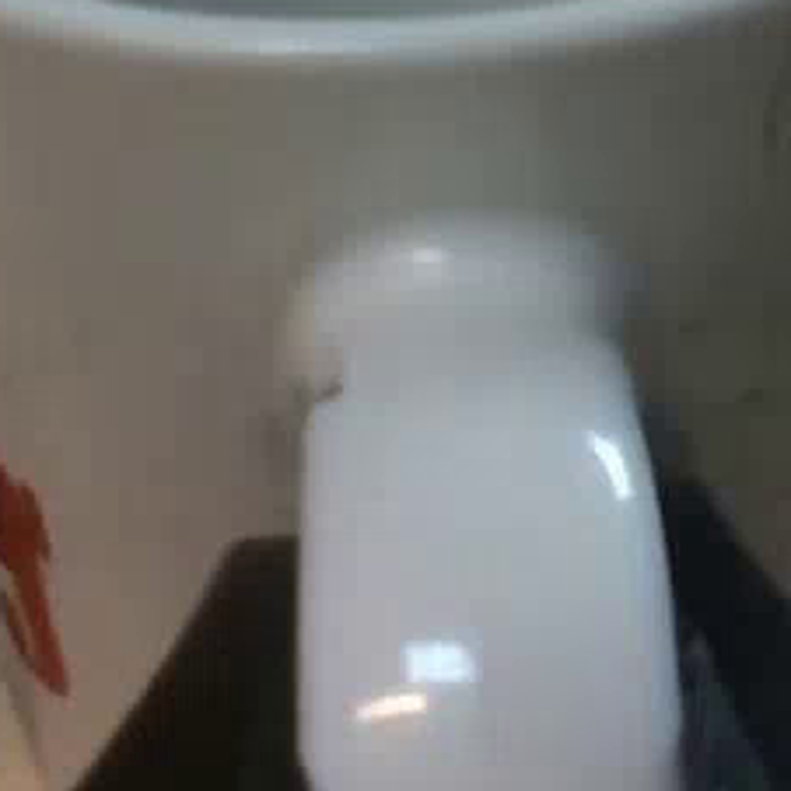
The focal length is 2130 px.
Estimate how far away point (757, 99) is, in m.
0.109
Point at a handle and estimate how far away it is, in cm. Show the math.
Pixel: (488, 673)
Opposite edges: (303, 612), (667, 602)
Span in pixels = √((667 − 303)² + (612 − 602)²) = 364 px
True span ≈ 1.6 cm
Depth = focal length × true span ÷ span in pixels = 2130 × 1.6 ÷ 364 = 9.4 cm
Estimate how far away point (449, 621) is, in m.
0.091
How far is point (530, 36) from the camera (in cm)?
10.3
